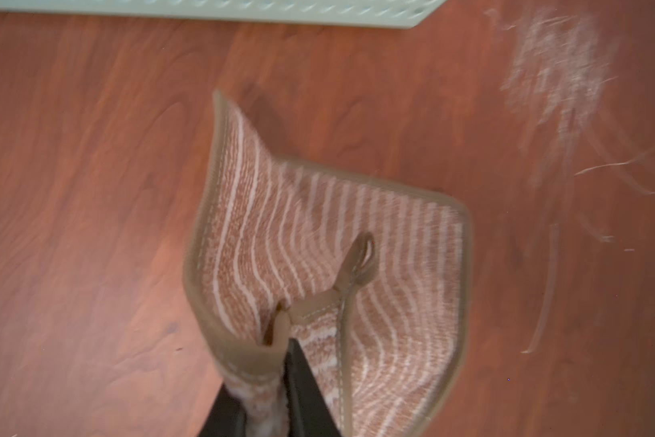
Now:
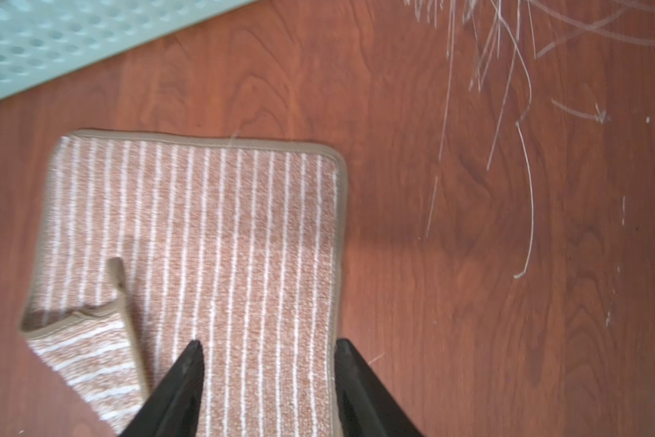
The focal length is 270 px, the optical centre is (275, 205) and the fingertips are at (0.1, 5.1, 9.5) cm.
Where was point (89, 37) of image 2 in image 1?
out of view
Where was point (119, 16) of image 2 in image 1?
out of view
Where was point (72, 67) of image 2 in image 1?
[179, 14]
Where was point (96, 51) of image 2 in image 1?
[217, 9]
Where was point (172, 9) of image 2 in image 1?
[320, 3]
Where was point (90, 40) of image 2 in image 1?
out of view
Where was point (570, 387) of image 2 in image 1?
out of view
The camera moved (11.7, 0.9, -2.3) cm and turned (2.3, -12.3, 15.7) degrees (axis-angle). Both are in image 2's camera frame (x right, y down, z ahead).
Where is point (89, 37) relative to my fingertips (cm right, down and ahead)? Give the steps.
Same point in image 1: out of view, so can't triangulate
Depth ≈ 20.6 cm
Right of the camera ≈ -14.2 cm
Down from the camera ≈ -11.9 cm
Offset = (right, down, depth) − fingertips = (-14.2, -11.9, 20.6) − (0.1, 5.1, 9.5) = (-14.3, -17.0, 11.1) cm
If I closed now, would that point be between the fingertips? no
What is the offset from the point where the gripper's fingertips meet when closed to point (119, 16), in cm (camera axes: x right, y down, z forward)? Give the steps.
Same point in image 1: out of view, so can't triangulate
Depth ≈ 19.9 cm
Right of the camera ≈ -11.5 cm
Down from the camera ≈ -13.0 cm
Offset = (right, down, depth) − fingertips = (-11.5, -13.0, 19.9) − (0.1, 5.1, 9.5) = (-11.6, -18.1, 10.4) cm
If I closed now, would that point be between the fingertips? no
